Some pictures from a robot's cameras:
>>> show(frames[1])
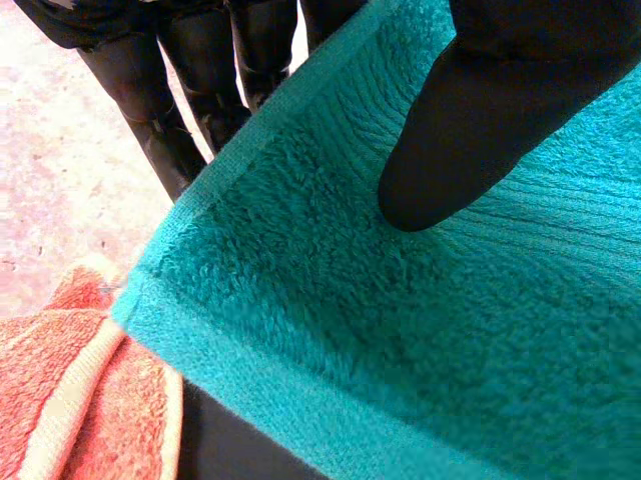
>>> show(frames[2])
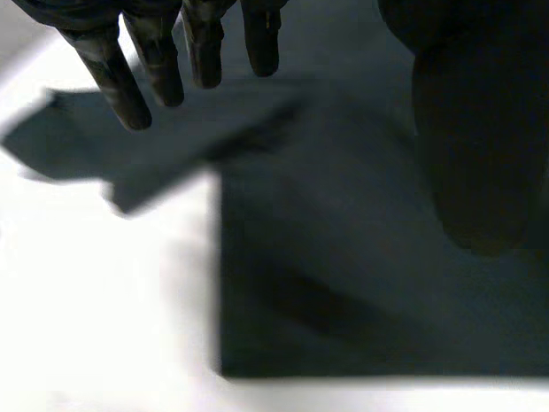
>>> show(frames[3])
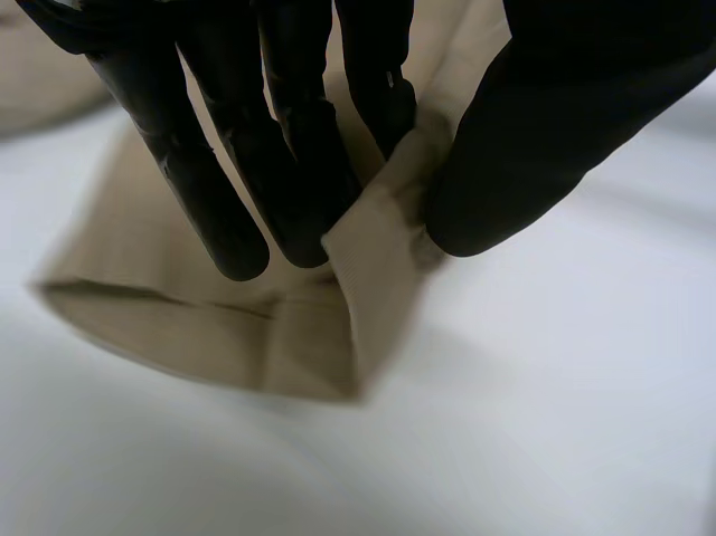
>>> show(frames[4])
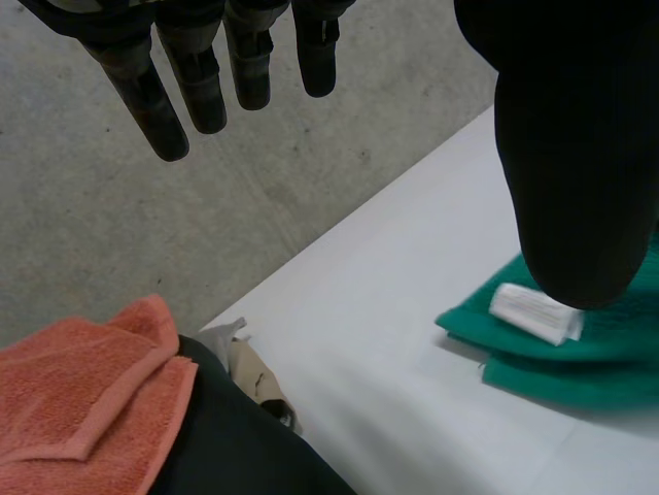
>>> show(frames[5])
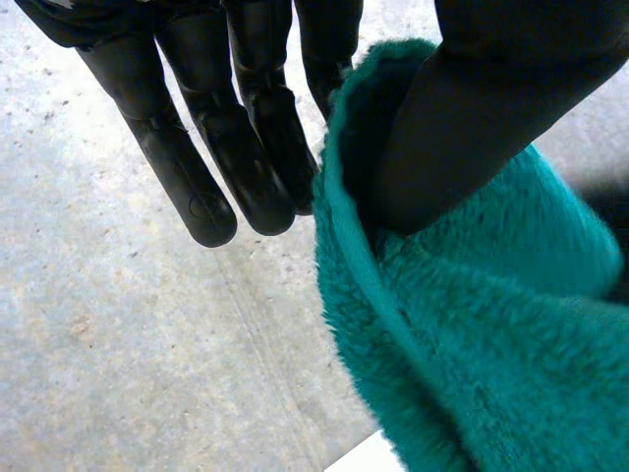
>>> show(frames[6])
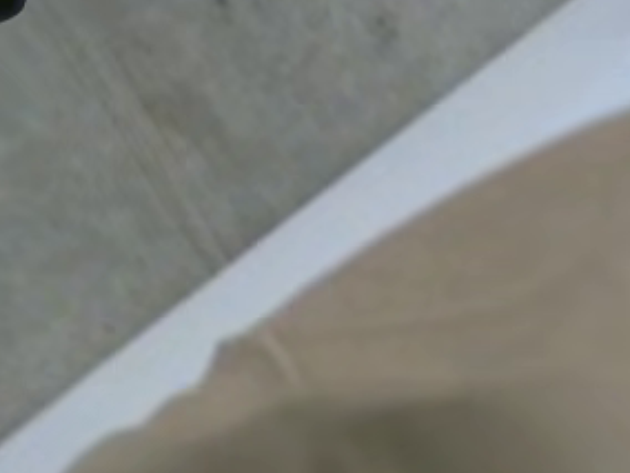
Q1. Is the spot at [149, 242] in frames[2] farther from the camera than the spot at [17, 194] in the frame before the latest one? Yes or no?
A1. no

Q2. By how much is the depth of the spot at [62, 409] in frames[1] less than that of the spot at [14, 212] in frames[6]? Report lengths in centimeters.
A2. 36.3 cm

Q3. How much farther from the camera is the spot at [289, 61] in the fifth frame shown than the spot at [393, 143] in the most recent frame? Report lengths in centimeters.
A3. 22.8 cm

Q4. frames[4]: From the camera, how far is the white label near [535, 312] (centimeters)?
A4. 25.9 cm

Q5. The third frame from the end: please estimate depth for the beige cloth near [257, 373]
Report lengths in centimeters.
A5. 34.0 cm

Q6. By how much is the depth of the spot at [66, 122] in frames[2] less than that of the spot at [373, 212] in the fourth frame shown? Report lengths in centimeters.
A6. 25.2 cm

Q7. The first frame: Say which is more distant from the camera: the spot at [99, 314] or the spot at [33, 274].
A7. the spot at [33, 274]

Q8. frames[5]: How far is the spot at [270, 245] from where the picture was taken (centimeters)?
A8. 75.6 cm

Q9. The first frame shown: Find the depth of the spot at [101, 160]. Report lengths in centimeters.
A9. 48.8 cm

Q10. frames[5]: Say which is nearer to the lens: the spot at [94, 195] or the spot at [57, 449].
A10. the spot at [57, 449]

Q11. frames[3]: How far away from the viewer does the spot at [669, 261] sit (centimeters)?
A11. 24.8 cm

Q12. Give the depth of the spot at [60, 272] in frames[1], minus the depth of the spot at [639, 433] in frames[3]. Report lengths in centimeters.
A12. 25.4 cm

